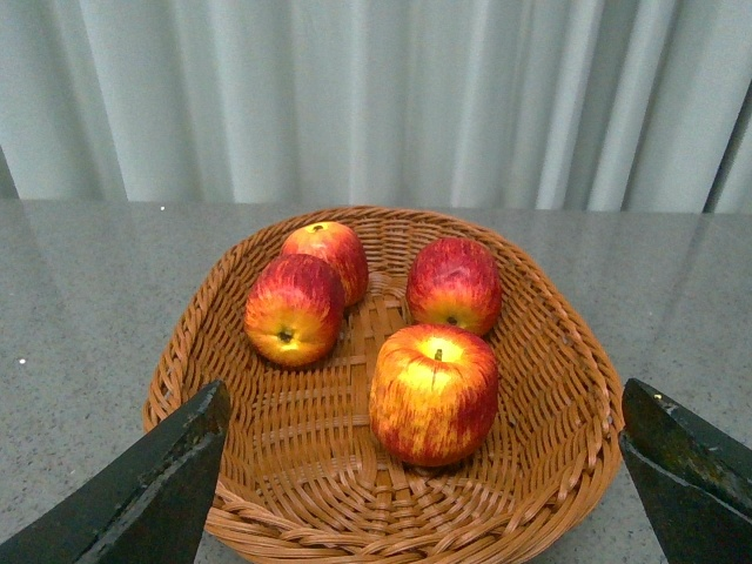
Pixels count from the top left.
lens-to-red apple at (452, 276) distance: 318 millimetres
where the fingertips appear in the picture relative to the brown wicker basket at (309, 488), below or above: above
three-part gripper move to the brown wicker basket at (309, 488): left by 43 millimetres, down by 141 millimetres and forward by 81 millimetres
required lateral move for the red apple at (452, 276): right
